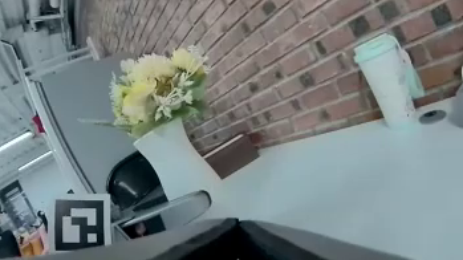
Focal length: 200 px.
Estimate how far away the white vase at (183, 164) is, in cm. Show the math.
Physical size: about 6.7 cm
Edges: (160, 180), (199, 155)
Apparent size = sqrt((199 - 160)^2 + (180 - 155)^2) = 46 px
Depth = focal length * physical size / apparent size = 200 * 6.7 / 46 = 29.1 cm
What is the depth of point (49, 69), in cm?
118.9
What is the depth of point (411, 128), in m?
0.33
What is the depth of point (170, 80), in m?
0.26
